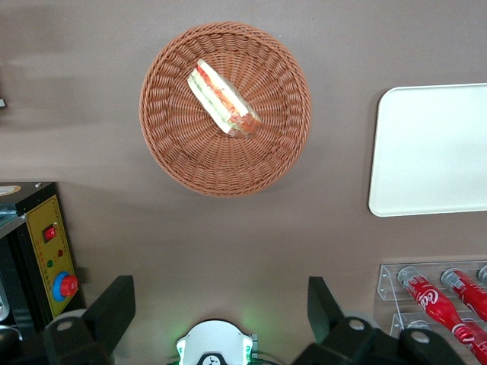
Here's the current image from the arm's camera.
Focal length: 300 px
Prompt: how far should the hand go to the side and up or down to be in front of the basket @ (x=169, y=147)
Tell me briefly.
Response: Roughly 0.127 m left and 0.059 m up.

Prompt: In the picture from the camera on the wrist, what's the up/down difference between the sandwich @ (x=221, y=98) and the gripper's direction line? Answer in a sentence.
Response: Go 0.136 m up.

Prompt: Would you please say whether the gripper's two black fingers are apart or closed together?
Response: Apart

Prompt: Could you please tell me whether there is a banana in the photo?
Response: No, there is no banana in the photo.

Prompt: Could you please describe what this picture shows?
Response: A robot gripper is above a grey-brown surface holding a round woven basket with a wrapped sandwich in it, a white tray, red bottles in a clear container, a black and yellow box with a red button, and a white rounded device.

Prompt: L/R offset to the sandwich @ (x=221, y=98) from the tips? Tell me briefly.
Response: For the sandwich @ (x=221, y=98): 0.022 m left.

